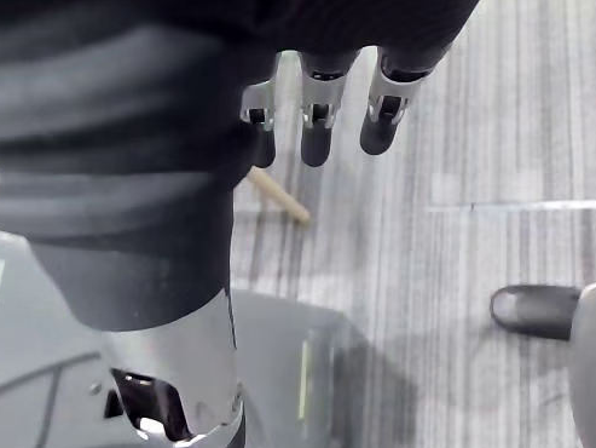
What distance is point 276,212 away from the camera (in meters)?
0.703

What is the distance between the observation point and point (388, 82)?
0.436ft

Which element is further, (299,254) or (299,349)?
(299,254)

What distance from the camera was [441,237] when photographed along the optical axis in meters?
0.582

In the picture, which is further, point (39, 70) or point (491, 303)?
point (491, 303)

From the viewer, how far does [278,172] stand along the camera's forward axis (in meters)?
0.727

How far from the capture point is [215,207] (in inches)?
2.40

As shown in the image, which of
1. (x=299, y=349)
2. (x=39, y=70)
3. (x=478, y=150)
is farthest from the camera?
(x=478, y=150)

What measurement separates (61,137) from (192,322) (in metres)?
0.038

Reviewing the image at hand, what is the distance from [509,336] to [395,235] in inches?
8.31

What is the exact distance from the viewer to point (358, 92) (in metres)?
0.713

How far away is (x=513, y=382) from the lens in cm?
49.5

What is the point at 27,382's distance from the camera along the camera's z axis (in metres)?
0.159

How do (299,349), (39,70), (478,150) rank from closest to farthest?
(39,70) → (299,349) → (478,150)

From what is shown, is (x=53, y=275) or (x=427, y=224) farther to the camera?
(x=427, y=224)

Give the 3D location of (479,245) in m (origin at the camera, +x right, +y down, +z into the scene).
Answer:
(0.269, 0.032, 0.560)

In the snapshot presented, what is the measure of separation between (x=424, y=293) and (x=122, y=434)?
1.544 feet

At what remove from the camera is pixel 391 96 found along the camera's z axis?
0.142m

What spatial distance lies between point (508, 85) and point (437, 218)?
243 mm

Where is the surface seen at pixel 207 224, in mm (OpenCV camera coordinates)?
(-15, 0, 61)

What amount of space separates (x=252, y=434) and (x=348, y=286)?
1.061 ft

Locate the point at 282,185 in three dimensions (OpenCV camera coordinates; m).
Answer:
(-0.031, -0.074, 0.713)

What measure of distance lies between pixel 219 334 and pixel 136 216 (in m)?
0.033
